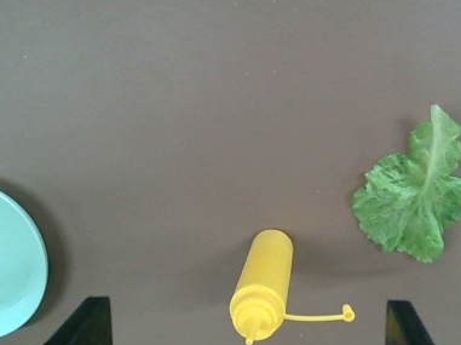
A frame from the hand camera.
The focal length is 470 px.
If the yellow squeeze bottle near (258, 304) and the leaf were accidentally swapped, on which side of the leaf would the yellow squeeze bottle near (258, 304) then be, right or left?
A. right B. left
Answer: A
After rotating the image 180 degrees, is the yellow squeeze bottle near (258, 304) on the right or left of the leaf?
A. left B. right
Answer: B
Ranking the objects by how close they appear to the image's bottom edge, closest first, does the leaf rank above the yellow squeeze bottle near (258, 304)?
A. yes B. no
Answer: B
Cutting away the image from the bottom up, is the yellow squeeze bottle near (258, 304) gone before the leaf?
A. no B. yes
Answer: B
